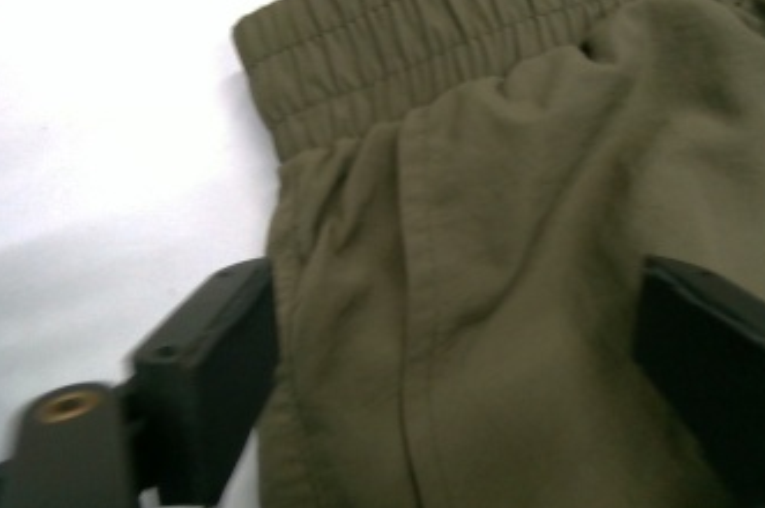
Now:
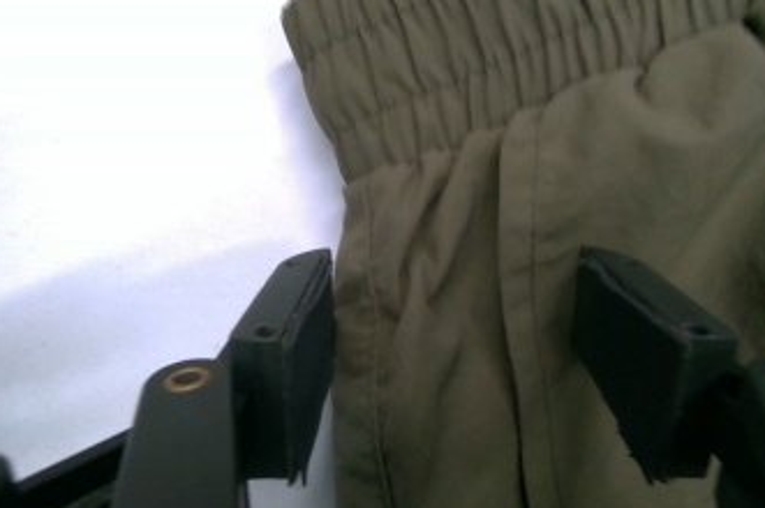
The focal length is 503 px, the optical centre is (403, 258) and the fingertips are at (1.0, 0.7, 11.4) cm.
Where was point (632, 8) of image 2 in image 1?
[495, 32]
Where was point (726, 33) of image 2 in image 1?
[567, 52]
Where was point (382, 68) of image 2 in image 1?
[308, 74]
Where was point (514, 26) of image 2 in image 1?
[408, 44]
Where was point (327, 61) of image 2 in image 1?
[265, 69]
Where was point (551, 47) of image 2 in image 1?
[435, 60]
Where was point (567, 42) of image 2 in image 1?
[447, 57]
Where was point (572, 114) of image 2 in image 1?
[451, 110]
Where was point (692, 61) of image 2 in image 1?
[540, 71]
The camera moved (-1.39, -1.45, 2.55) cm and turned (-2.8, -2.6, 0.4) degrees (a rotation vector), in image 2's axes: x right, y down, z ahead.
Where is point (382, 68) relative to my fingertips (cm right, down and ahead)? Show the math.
Match in image 1: (308, 74)
Lens distortion: small
Corrected for the turn = (308, 74) rotated by (2.8, 2.6, -0.4) degrees = (328, 48)
Parallax in x = 328 − 382 = -54 px
Pixels from centre = 328 − 403 = -75 px
Depth = (focal length × move right − pixels from centre × move ahead) ÷ parallax = (503 × (-1.39) − (-75) × 2.55) ÷ (-54) = (-699.17 − (-191.25)) ÷ (-54) = -507.92 ÷ (-54) = 9.4 cm
Right of the camera = (x − centre x) × depth ÷ focal length = (382 − 403) × 9.4 ÷ 503 = -0.4 cm
Down from the camera = (y − centre y) × depth ÷ focal length = (68 − 258) × 9.4 ÷ 503 = -3.6 cm
Offset = (right, down, depth) − fingertips = (-0.4, -3.6, 9.4) − (1.0, 0.7, 11.4) = (-1.4, -4.3, -2.0) cm
Between the fingers? no
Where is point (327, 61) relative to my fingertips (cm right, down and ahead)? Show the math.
Match in image 1: (265, 69)
Lens distortion: small
Corrected for the turn = (265, 69) rotated by (2.8, 2.6, -0.4) degrees = (285, 44)
Parallax in x = 285 − 327 = -42 px
Pixels from centre = 285 − 403 = -118 px
Depth = (focal length × move right − pixels from centre × move ahead) ÷ parallax = (503 × (-1.39) − (-118) × 2.55) ÷ (-42) = (-699.17 − (-300.9)) ÷ (-42) = -398.27 ÷ (-42) = 9.5 cm
Right of the camera = (x − centre x) × depth ÷ focal length = (327 − 403) × 9.5 ÷ 503 = -1.4 cm
Down from the camera = (y − centre y) × depth ÷ focal length = (61 − 258) × 9.5 ÷ 503 = -3.7 cm
Offset = (right, down, depth) − fingertips = (-1.4, -3.7, 9.5) − (1.0, 0.7, 11.4) = (-2.4, -4.4, -1.9) cm
Between the fingers? no
